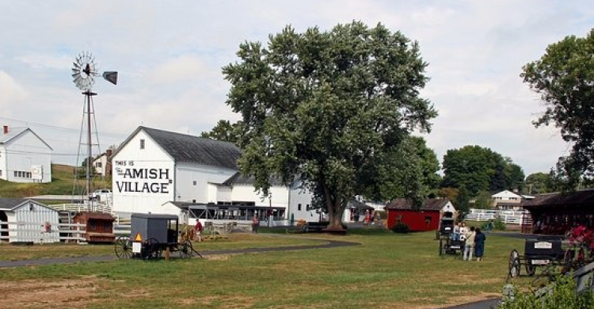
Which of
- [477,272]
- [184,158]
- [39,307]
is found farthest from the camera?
[184,158]

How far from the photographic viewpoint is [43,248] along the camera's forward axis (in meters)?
33.9

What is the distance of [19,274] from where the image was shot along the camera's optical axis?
67.8 feet

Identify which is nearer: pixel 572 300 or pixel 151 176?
pixel 572 300

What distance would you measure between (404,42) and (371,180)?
12302 mm

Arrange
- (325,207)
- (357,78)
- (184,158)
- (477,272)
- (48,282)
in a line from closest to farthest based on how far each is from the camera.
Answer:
(48,282)
(477,272)
(357,78)
(325,207)
(184,158)

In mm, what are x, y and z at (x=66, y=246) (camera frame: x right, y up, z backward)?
(-12513, -5018, -35969)

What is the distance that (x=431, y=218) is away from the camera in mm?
74250

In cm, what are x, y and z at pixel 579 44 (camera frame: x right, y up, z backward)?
(2091, 812, -4897)

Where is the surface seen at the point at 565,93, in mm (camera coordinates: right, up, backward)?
(19490, 4449, -47938)

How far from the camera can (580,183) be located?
184 ft

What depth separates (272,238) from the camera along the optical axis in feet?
163

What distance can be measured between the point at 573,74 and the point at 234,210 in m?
37.6

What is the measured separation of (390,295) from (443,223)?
37372 millimetres

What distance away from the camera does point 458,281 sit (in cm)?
2097

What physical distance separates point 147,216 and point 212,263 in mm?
3477

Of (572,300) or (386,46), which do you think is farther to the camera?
(386,46)

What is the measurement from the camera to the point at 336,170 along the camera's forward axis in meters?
51.7

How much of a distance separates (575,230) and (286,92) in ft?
118

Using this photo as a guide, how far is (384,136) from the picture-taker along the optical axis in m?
56.5

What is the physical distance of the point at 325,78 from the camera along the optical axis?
53.8 meters

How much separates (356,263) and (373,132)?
2604 centimetres

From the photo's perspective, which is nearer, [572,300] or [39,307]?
[572,300]
